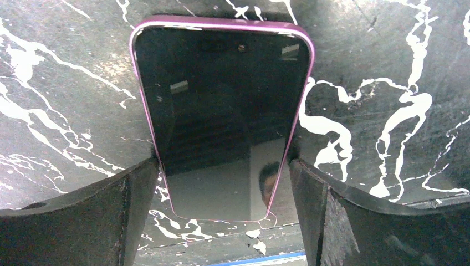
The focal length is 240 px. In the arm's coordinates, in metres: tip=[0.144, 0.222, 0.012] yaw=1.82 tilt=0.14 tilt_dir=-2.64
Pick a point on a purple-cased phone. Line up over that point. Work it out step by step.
Purple-cased phone: at (221, 111)
Spot straight below the gripper: (222, 163)
Gap right in the image ~ 0.002 m
Gap up in the image ~ 0.046 m
Image right, in the arm's axes = (cos(yaw), sin(yaw)) = (cos(1.82), sin(1.82)) = (-0.247, 0.969)
Image up, in the arm's axes = (-sin(yaw), cos(yaw)) = (-0.969, -0.247)
Move = gap right * image right + gap up * image up = 0.002 * (-0.247, 0.969) + 0.046 * (-0.969, -0.247) = (-0.045, -0.009) m
New position = tip + move = (0.144, 0.222) + (-0.045, -0.009) = (0.099, 0.213) m
Distance to move = sqrt((-0.045)**2 + (-0.009)**2) = 0.046 m
Lined up before moving (within 0.02 m)? 0.046 >= 0.02, so no
